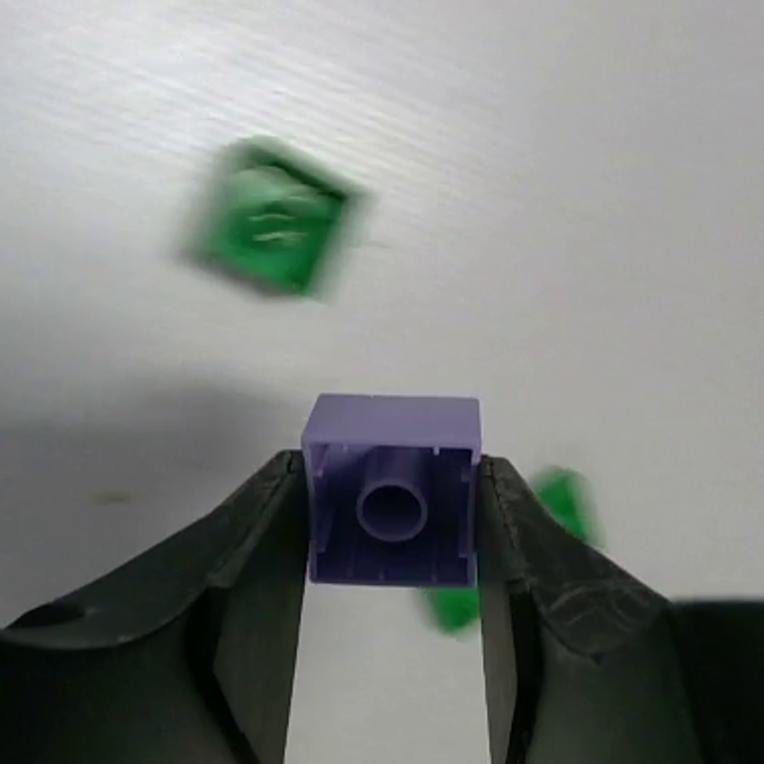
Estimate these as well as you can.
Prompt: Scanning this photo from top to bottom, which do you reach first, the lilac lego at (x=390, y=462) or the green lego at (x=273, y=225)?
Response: The green lego.

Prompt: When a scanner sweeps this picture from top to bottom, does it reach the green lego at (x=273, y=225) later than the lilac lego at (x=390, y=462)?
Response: No.

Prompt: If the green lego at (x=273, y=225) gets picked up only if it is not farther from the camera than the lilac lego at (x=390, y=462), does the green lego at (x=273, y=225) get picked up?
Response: No.

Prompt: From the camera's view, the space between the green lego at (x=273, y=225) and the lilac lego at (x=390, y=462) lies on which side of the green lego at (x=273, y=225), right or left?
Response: Right.

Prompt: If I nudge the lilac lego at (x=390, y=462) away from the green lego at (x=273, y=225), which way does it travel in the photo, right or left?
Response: Right.

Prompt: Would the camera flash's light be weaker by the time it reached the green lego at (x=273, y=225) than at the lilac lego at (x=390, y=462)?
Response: Yes.

